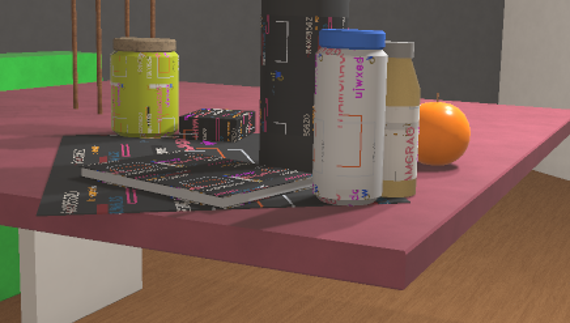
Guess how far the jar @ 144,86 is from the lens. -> About 101.0 cm.
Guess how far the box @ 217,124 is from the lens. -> About 100.7 cm.
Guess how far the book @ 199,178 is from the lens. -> About 73.7 cm.
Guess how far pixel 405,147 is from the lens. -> About 71.5 cm.
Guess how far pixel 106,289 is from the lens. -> About 230.4 cm.
